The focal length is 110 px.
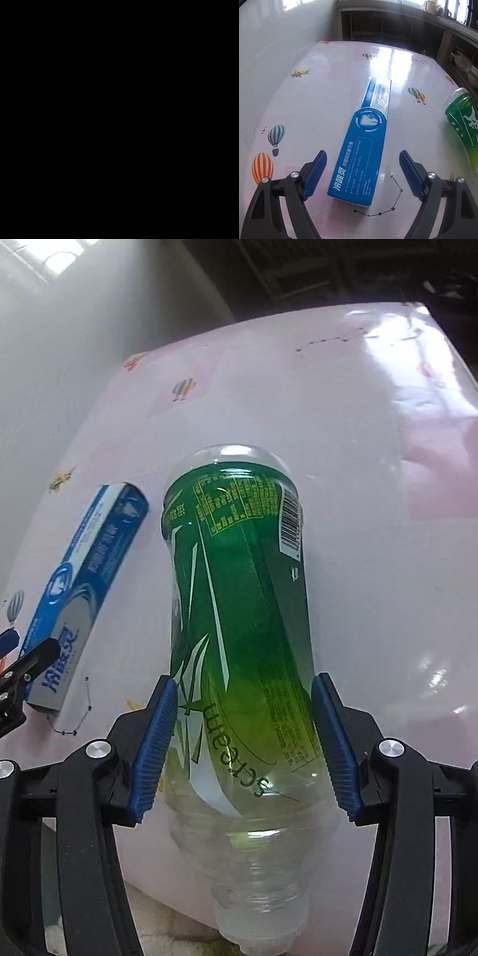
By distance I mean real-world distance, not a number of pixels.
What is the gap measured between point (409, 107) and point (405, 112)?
0.063 feet

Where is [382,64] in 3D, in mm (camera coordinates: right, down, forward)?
(70, -161, 301)

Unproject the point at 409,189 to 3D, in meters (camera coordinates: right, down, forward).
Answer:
(0.068, 0.093, 0.118)

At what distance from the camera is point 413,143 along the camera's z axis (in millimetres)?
158

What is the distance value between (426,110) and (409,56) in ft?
0.971

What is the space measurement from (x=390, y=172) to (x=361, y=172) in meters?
0.053

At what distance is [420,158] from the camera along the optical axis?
144 millimetres

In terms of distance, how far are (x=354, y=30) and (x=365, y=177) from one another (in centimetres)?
157.5

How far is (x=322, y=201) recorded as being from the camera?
111 millimetres

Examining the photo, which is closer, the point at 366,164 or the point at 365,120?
the point at 366,164

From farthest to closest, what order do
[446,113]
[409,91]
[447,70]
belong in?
[447,70] > [409,91] > [446,113]

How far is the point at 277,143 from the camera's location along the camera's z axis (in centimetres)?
15.7

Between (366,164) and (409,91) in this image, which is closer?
(366,164)

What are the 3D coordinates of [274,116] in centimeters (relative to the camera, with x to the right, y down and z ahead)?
(-17.6, -0.7, 19.1)

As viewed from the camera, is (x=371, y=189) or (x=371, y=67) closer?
(x=371, y=189)

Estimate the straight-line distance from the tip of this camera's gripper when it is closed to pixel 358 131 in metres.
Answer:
0.026

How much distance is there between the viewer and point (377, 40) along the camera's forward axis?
3.773 ft

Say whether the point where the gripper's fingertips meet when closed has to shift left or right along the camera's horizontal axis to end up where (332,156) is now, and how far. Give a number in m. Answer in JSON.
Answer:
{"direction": "left", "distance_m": 0.040}

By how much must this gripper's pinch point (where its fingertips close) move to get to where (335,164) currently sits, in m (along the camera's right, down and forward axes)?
(-0.035, 0.021, 0.013)

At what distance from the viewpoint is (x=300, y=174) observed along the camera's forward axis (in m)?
0.071

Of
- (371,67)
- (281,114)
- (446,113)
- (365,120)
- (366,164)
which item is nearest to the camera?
(366,164)

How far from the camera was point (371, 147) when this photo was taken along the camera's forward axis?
4.75 inches

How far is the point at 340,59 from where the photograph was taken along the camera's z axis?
1.047 ft

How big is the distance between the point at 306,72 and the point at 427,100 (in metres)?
0.324

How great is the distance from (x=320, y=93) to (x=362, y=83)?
0.307 ft

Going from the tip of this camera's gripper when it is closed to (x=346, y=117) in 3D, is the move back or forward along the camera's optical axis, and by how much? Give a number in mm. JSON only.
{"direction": "forward", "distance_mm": 60}

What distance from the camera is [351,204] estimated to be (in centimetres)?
11.0
